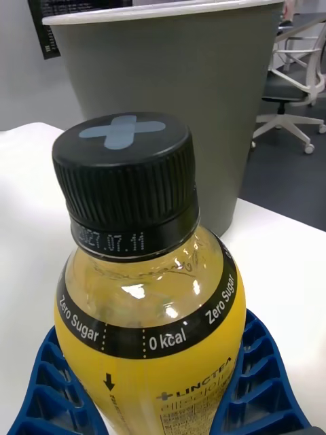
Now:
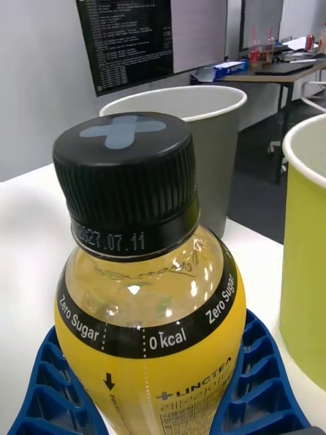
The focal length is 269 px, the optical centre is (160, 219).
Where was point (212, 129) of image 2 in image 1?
[251, 38]
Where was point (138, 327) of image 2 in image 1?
moved
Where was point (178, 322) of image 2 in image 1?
moved
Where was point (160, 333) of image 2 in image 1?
moved
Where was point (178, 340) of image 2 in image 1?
moved
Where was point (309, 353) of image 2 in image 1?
out of view
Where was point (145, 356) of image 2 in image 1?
moved
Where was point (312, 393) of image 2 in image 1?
out of view
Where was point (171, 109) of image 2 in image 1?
hidden
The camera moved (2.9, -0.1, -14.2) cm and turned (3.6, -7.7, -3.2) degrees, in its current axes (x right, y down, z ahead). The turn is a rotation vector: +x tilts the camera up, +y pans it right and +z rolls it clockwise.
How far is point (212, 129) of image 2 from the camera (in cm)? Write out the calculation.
Match in image 1: (251, 38)
Lens distortion: too large to triangulate
Depth ≈ 31.8 cm
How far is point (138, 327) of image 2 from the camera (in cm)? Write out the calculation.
Match in image 1: it moved, so can't triangulate
Depth ≈ 7.5 cm
